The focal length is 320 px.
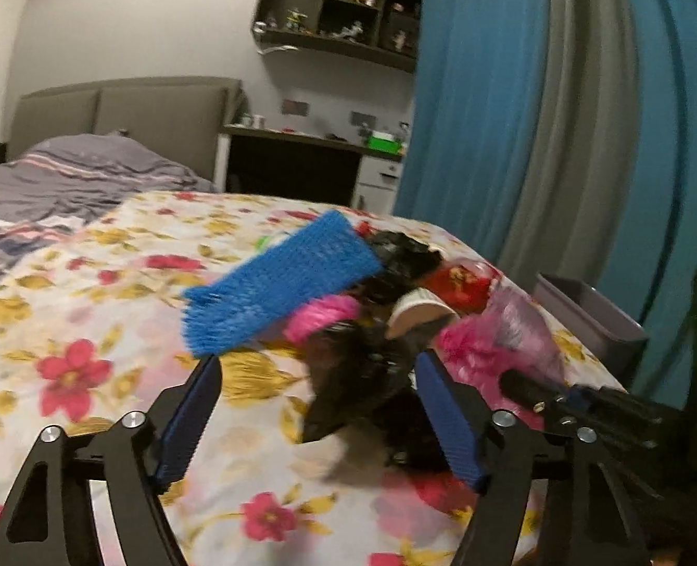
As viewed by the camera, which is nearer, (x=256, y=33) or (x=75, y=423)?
(x=75, y=423)

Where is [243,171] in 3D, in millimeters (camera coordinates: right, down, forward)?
(-616, -662, 1729)

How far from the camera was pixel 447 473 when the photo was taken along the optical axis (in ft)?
0.591

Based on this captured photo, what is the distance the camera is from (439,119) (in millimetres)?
1205

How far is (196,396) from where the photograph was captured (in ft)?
0.280

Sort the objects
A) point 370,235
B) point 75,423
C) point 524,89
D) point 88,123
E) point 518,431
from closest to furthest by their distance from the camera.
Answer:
point 518,431
point 75,423
point 370,235
point 524,89
point 88,123

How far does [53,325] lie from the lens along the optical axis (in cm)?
19.1

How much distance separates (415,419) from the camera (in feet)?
0.613

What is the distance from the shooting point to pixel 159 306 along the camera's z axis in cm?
26.8

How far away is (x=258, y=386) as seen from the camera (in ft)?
0.715

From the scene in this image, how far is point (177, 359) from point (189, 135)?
5.689ft

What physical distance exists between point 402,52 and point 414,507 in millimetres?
2171

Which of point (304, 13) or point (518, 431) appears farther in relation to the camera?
point (304, 13)

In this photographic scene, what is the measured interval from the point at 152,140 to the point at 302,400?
6.137ft

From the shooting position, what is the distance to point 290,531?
12.6 cm

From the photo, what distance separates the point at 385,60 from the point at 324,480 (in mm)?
2188

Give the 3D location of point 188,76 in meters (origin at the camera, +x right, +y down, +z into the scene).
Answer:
(-0.993, -1.329, 1.513)

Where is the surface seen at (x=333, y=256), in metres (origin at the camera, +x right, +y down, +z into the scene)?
(-0.013, -0.023, 0.279)

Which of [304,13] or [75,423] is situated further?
[304,13]

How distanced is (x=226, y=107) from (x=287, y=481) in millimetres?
1936

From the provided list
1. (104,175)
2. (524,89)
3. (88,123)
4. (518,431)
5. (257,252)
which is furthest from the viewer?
(88,123)

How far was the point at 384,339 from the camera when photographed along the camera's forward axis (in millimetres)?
178

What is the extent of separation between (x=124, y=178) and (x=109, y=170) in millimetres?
143
